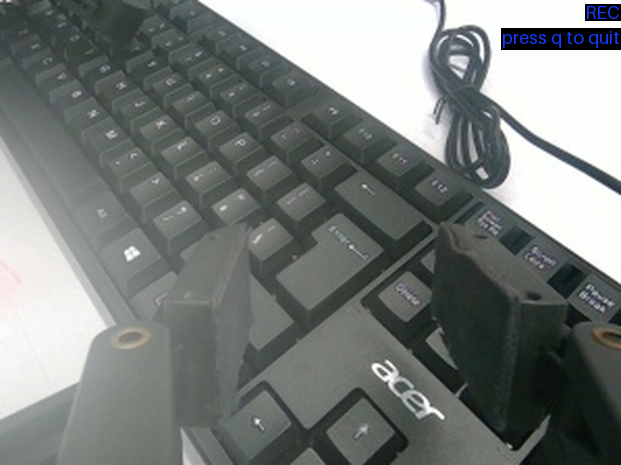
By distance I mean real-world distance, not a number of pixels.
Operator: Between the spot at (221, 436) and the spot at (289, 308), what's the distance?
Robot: Around 4.2 cm
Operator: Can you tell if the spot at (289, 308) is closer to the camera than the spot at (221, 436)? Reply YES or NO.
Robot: NO
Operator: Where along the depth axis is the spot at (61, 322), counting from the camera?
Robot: Around 15.8 cm
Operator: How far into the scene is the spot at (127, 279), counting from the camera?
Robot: Around 14.7 cm
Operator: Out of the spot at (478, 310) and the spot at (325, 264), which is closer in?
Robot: The spot at (478, 310)
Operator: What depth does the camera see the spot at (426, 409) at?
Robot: Around 12.2 cm
